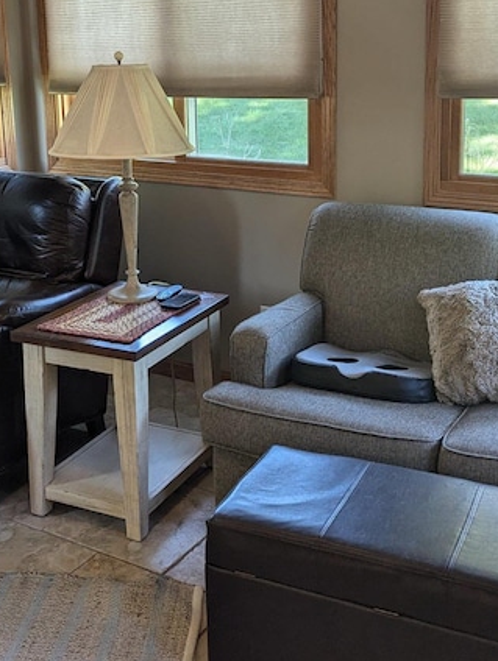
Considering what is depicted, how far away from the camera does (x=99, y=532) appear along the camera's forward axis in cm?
296

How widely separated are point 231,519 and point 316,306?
1.12 metres

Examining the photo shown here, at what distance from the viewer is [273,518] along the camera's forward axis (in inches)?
84.7

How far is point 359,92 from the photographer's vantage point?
3285 millimetres

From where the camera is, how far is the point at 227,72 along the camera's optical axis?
3.50 m

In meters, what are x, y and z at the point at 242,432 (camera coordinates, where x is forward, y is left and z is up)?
(2.73, 0.02, -0.30)

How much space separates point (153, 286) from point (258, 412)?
802 millimetres

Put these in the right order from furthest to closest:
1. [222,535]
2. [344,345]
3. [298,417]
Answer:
[344,345]
[298,417]
[222,535]

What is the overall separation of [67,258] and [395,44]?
1.47 m

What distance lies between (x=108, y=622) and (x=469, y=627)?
1.02 m

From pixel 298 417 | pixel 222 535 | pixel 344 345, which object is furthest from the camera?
pixel 344 345

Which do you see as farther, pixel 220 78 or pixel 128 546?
pixel 220 78

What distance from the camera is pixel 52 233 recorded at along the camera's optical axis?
335 centimetres

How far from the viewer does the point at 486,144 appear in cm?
318

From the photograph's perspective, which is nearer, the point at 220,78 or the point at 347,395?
the point at 347,395

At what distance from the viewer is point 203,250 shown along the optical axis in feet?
12.6

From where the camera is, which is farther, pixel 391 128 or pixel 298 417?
pixel 391 128

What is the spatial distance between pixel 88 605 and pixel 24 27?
2699mm

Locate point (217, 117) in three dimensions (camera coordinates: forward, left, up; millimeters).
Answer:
(3727, 133, 915)

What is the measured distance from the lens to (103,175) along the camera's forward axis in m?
4.04

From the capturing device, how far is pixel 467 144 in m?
3.21

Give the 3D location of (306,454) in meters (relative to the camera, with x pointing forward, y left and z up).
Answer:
(2.47, -0.15, -0.33)

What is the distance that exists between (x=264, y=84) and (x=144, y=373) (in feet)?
4.39
